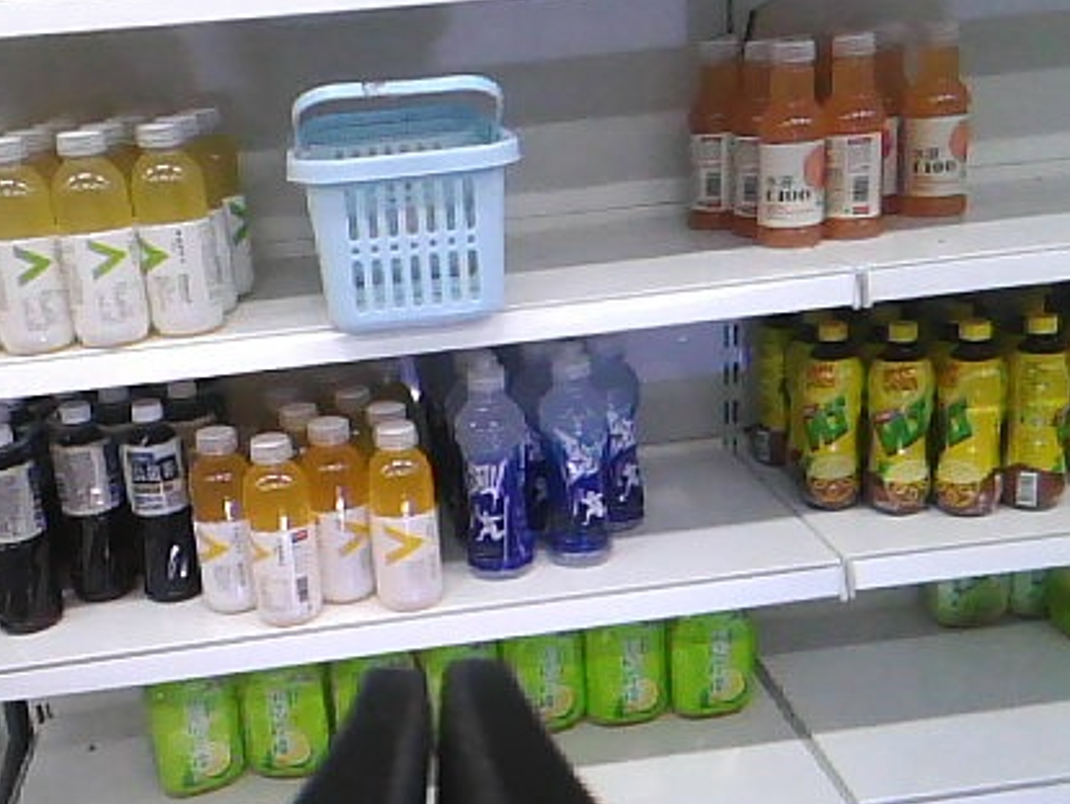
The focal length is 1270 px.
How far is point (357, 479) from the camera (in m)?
1.123
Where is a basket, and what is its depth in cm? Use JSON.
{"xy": [404, 228], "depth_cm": 98.0}
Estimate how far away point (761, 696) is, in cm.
154.3
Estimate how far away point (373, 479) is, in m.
1.113
